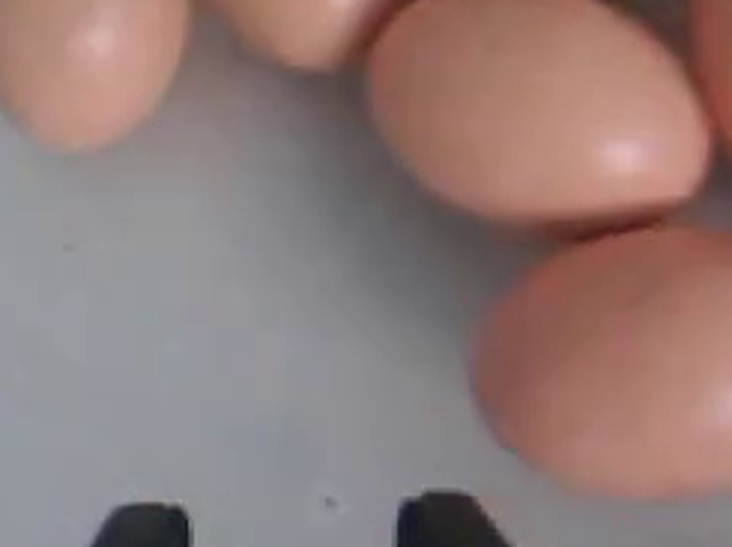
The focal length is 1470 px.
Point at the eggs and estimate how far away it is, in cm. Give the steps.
Location: (533, 91)
Opposite edges: (368, 101), (700, 101)
Size in the image = 700 − 368 = 332 px
True size ≈ 5.4 cm
Distance = focal length × true size ÷ size in the image = 1470 × 5.4 ÷ 332 = 23.9 cm
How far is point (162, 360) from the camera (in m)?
0.291
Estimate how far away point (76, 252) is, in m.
0.300
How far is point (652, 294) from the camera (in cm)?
21.9
